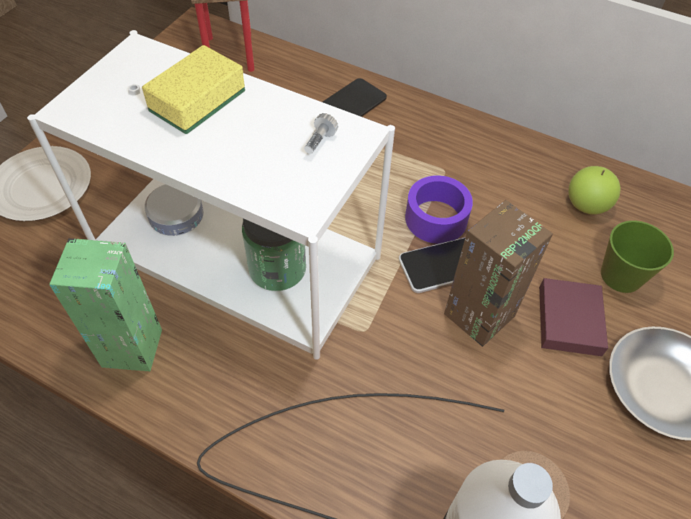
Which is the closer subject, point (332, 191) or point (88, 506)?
point (332, 191)

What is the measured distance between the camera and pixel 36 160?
1088 mm

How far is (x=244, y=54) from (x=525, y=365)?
2.662ft

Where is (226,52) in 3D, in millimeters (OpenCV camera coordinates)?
(-237, -412, 1284)

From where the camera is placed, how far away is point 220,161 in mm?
742

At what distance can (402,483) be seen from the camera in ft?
2.62

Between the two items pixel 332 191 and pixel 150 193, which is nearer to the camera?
pixel 332 191

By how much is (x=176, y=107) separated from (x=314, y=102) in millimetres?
170

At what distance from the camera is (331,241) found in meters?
0.99

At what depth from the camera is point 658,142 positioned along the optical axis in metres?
1.22

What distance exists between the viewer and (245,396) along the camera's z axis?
859mm

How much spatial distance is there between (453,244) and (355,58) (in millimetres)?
620

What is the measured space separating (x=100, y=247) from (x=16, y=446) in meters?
0.93

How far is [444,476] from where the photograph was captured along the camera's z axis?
2.634 ft

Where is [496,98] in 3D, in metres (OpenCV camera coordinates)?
(0.311, -0.332, 1.330)

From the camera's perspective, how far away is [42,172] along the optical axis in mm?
1079

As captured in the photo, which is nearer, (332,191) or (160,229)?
(332,191)

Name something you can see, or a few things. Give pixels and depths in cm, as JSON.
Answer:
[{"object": "box", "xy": [107, 303], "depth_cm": 73.5}]
